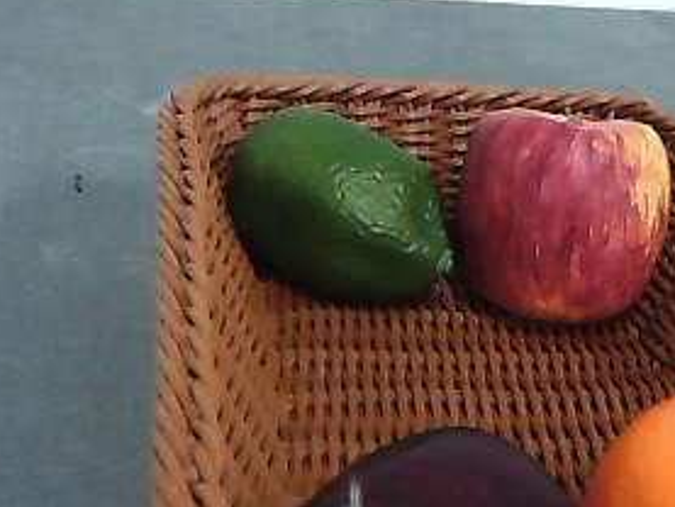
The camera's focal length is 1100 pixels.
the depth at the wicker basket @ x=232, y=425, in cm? Approx. 25.3 centimetres
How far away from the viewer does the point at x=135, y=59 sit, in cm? Approx. 58.6 centimetres
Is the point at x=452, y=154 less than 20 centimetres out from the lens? No
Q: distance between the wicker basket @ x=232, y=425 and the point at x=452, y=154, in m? Approx. 0.196 metres
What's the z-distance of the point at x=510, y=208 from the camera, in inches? Approx. 13.6 inches
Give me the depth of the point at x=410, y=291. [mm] Approx. 358 millimetres
